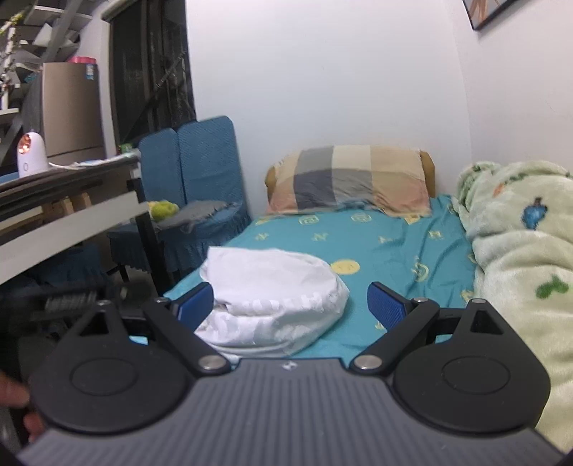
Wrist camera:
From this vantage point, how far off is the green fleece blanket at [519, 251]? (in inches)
Depth: 10.0 inches.
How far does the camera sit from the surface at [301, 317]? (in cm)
I'd estimate 36.2 centimeters.
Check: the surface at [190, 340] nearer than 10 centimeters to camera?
yep
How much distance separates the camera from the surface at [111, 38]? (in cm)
The surface at [111, 38] sits about 147.4 centimeters away.
